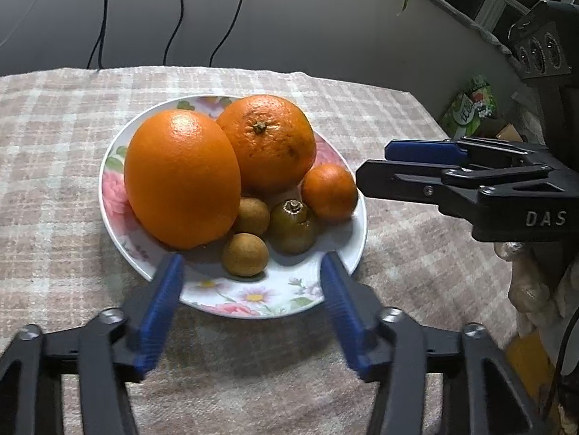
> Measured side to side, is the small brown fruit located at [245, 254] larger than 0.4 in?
Yes
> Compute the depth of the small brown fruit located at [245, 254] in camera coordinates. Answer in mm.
158
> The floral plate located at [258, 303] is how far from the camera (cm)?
14.1
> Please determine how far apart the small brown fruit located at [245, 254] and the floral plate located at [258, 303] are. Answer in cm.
2.8
